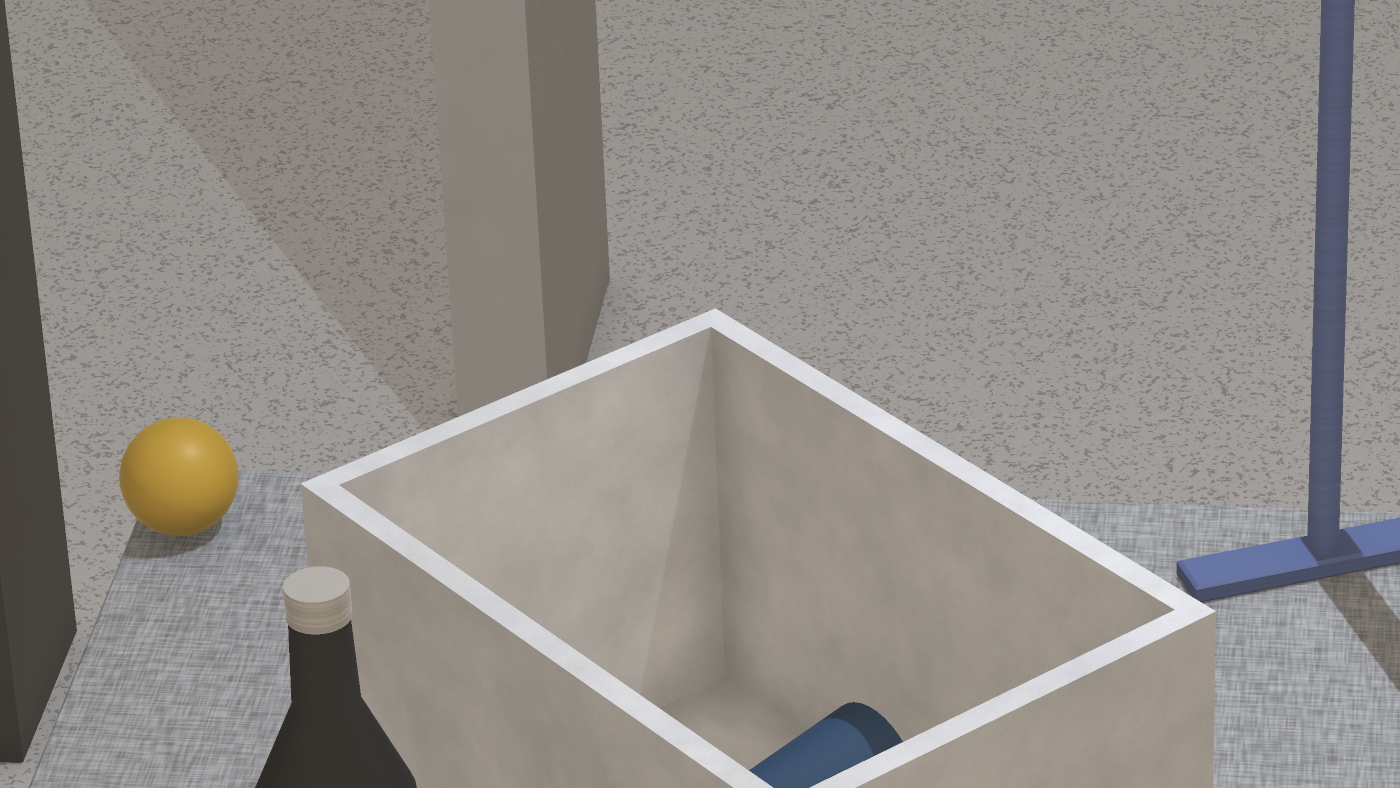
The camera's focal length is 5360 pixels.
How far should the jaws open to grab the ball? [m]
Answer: 0.07
